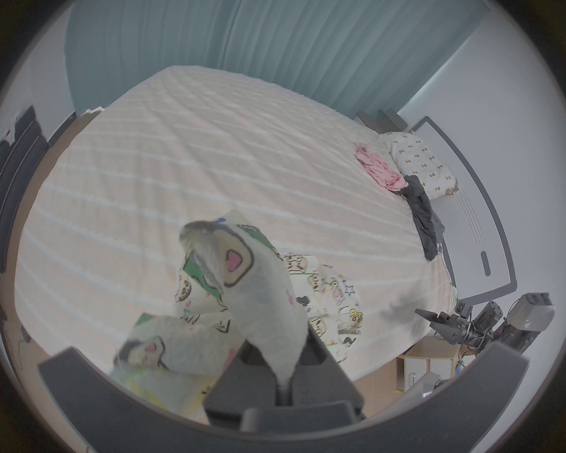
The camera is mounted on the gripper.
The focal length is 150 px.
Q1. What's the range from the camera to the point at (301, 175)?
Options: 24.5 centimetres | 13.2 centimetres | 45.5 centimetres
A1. 45.5 centimetres

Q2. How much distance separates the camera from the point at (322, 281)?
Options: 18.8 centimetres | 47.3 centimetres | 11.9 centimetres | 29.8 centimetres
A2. 29.8 centimetres

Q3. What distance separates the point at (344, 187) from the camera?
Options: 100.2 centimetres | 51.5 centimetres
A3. 51.5 centimetres

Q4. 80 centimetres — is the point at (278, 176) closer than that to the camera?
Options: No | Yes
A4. Yes

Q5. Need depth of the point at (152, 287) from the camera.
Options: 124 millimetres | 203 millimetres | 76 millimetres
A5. 203 millimetres

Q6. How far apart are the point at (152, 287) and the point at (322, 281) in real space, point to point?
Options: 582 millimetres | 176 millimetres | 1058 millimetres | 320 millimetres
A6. 320 millimetres

